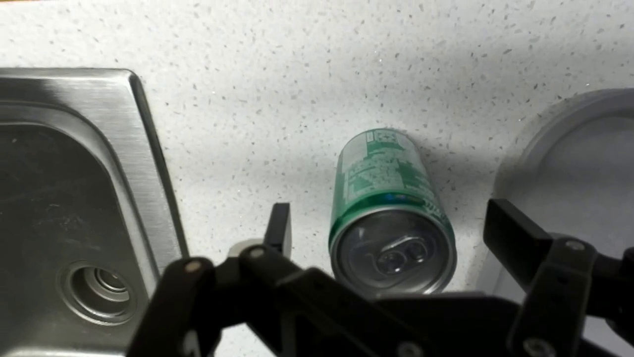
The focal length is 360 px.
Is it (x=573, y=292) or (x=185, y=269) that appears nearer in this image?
(x=573, y=292)

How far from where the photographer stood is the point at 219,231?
0.935 ft

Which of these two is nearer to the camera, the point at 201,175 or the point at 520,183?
the point at 520,183

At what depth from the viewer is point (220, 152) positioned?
255 mm

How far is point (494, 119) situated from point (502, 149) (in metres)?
0.022

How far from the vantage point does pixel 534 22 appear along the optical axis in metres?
0.204

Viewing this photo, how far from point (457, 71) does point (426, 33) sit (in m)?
0.030

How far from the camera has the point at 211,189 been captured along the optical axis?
0.269 metres

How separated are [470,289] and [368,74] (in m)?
0.195

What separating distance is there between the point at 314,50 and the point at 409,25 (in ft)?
0.189

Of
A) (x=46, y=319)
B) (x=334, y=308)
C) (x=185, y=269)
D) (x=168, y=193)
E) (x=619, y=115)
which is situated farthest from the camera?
(x=46, y=319)

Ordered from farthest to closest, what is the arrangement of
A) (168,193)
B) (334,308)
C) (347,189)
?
(168,193) → (347,189) → (334,308)

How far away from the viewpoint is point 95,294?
1.786ft

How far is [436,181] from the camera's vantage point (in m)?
0.251

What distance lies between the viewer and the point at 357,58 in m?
0.221

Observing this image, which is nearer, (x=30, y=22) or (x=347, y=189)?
(x=347, y=189)

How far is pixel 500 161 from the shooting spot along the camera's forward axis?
24.1 cm

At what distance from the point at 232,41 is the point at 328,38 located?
0.196 ft

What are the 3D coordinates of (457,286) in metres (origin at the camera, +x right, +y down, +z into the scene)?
(0.109, 0.089, 0.288)

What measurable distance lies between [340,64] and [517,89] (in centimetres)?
10.9

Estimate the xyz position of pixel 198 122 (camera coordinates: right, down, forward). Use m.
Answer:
(-0.083, -0.036, 0.247)

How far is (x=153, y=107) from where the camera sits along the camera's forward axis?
0.806 ft

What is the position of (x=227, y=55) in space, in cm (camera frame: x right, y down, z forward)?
(-5.8, -7.4, 22.7)
